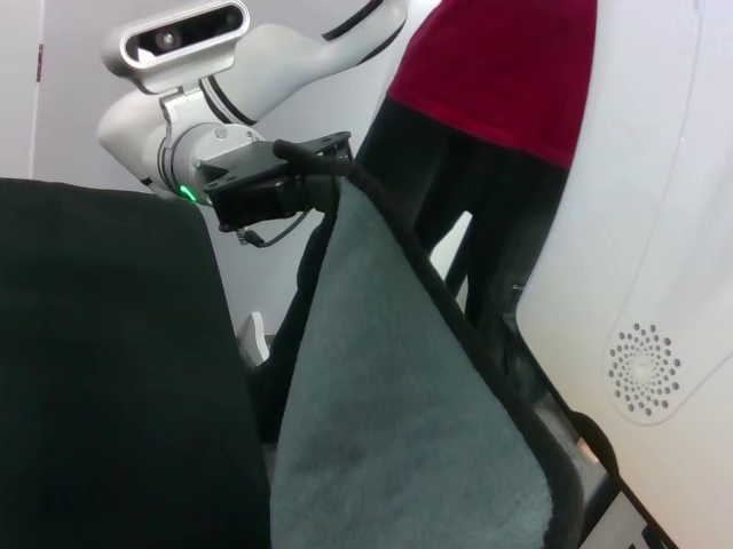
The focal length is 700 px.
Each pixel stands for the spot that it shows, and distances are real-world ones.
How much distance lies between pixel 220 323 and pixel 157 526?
0.251 metres

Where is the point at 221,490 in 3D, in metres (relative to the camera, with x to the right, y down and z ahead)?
(-0.106, 0.164, 0.541)

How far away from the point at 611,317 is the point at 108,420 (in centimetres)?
40.8

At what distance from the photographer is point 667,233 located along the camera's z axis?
1.020 ft

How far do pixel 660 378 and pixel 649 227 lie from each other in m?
0.068

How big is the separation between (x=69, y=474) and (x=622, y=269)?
41.0 centimetres

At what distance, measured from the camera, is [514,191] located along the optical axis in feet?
3.287

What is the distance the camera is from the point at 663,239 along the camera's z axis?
31.3cm

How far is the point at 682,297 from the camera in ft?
0.987

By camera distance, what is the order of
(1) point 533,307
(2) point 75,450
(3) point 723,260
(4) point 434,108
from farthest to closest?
1. (4) point 434,108
2. (2) point 75,450
3. (1) point 533,307
4. (3) point 723,260

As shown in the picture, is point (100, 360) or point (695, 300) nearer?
point (695, 300)

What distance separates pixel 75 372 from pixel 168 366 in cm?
7.9

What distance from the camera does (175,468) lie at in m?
0.545

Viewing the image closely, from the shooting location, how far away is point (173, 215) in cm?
86.5

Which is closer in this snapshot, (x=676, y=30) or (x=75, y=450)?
(x=676, y=30)

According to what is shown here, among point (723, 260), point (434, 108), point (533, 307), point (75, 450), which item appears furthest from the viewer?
point (434, 108)

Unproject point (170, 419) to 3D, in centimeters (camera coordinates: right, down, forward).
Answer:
(-15.7, 11.9, 58.5)

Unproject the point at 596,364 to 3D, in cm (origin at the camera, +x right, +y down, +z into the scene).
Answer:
(11.6, 4.3, 34.4)

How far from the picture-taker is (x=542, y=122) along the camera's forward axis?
940 mm

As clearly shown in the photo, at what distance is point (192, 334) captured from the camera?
686 mm

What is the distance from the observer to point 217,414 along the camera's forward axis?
0.606 m

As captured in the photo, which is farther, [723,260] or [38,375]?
[38,375]

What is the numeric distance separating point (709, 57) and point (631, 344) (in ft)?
0.423
